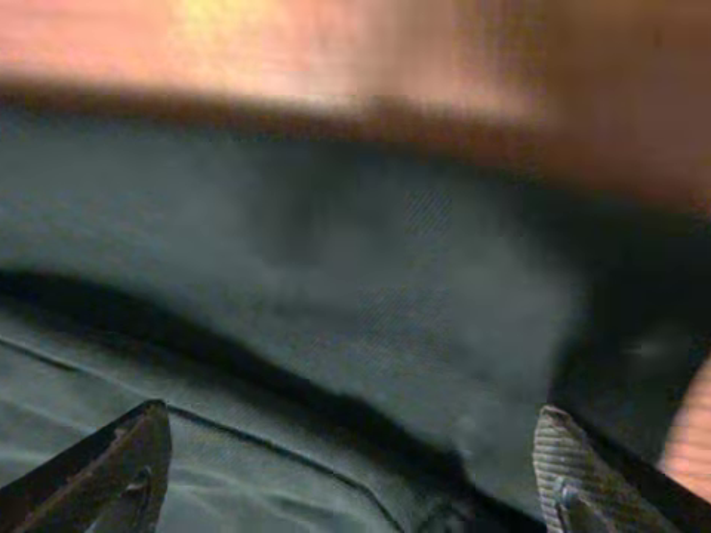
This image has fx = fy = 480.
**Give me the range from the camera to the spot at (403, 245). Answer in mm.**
Roughly 111 mm.

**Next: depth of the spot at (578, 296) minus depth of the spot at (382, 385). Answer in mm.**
Depth difference is -21 mm.

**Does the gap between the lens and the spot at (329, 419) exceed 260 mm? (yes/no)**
no

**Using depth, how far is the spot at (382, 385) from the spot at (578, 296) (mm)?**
Around 54 mm.

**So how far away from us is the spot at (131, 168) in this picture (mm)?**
It's roughly 119 mm from the lens.

